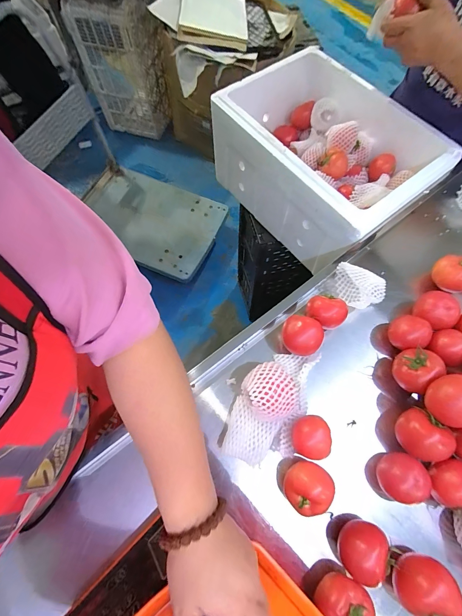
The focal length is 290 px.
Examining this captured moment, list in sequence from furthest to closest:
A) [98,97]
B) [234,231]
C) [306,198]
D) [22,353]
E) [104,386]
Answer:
[98,97] > [234,231] > [306,198] > [104,386] > [22,353]

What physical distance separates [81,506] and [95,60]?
94.35 inches

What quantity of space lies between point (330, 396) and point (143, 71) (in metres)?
2.281

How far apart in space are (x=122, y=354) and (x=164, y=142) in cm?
214.7

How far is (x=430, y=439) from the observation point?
15.76 inches

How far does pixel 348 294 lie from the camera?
56.4cm

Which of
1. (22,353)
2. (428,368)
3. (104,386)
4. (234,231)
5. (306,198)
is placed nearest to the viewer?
(22,353)

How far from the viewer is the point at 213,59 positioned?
1405 millimetres

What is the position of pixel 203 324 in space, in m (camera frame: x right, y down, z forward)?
(-0.132, 0.092, 1.444)

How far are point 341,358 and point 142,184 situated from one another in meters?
1.580

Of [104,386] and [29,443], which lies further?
[104,386]

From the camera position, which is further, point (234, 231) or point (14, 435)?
point (234, 231)

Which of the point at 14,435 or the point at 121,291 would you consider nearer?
the point at 14,435

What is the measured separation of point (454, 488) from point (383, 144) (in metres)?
0.837

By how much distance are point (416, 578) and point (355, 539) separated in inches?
3.38

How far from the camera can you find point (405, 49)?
0.614 metres

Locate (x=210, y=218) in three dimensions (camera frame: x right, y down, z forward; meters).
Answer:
(-0.100, -0.465, 1.568)

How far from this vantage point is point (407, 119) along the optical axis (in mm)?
739

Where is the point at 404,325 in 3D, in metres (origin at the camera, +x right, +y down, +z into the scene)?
(0.315, 0.034, 0.503)

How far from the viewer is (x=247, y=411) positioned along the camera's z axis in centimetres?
45.3

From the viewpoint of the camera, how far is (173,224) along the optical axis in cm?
157.6

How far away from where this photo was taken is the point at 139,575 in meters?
0.342

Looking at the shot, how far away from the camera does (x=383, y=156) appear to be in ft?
2.560
